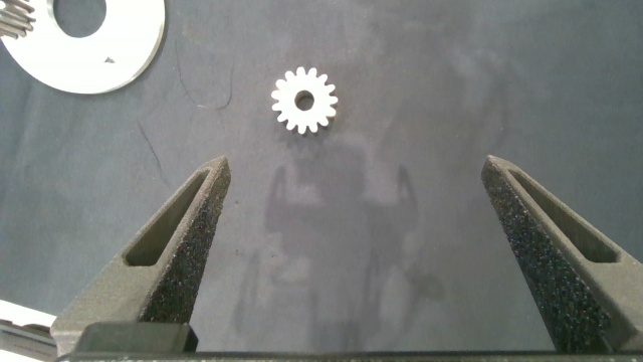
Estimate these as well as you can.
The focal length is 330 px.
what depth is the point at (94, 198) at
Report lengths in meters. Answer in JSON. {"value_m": 0.291}
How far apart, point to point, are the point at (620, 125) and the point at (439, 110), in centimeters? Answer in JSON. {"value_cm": 15.3}
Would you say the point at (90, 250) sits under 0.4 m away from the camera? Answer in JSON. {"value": true}
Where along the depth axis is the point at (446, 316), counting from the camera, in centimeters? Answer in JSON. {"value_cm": 29.4}
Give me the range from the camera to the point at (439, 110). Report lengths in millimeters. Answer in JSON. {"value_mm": 276}
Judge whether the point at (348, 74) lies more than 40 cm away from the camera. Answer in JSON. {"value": false}
